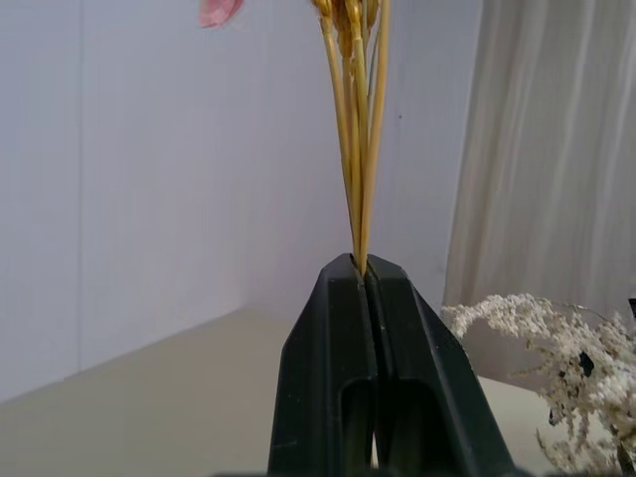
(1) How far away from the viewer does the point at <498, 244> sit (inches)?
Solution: 50.9
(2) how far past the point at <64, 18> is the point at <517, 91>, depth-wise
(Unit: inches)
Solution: 29.3
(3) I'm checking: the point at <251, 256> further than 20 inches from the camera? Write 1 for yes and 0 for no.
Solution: 1
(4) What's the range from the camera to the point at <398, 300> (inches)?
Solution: 2.8
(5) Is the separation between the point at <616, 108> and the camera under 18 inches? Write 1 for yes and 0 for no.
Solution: 0
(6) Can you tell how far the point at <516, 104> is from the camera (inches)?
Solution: 47.8
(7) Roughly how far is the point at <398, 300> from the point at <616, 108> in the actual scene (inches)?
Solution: 53.9
